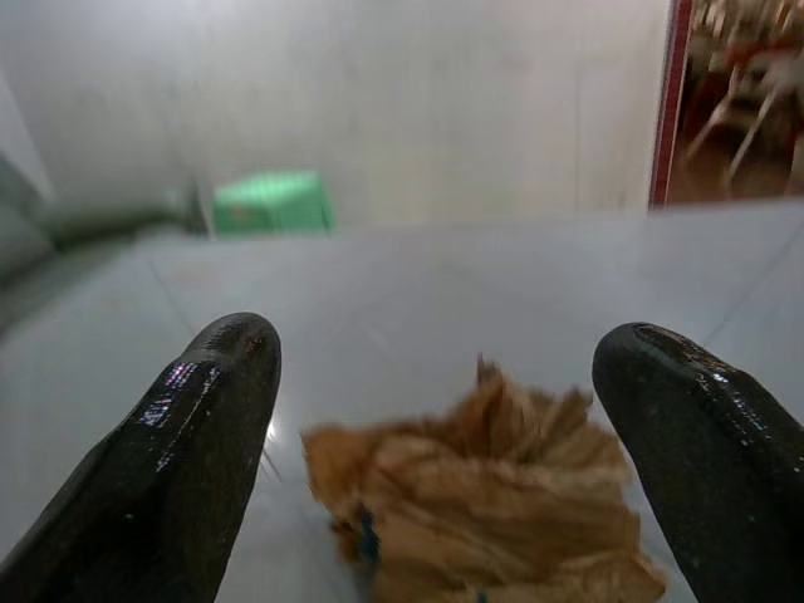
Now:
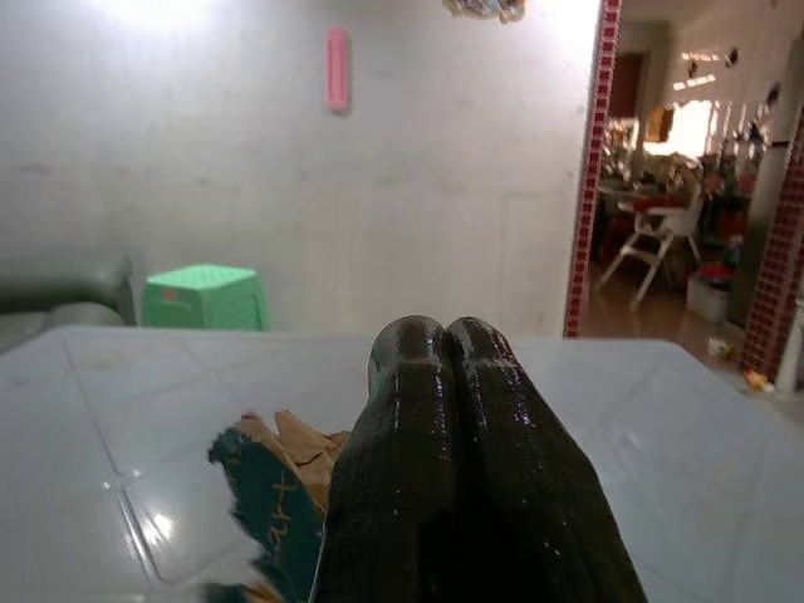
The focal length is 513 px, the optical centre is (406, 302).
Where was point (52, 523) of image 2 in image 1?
hidden
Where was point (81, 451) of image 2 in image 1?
hidden
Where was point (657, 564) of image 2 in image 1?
out of view
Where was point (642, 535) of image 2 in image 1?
out of view
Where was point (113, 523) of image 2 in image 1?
hidden
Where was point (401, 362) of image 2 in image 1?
on the gripper
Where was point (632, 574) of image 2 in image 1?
on the gripper
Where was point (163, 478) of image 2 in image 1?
hidden
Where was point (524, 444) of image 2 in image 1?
on the gripper
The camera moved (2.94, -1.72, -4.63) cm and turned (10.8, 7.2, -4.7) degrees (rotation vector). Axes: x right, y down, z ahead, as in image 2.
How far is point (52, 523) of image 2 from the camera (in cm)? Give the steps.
Match in image 1: hidden, so can't triangulate
Depth by eye ≈ 31.1 cm
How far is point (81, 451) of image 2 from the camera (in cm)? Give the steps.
Match in image 1: hidden, so can't triangulate
Depth by eye ≈ 38.5 cm
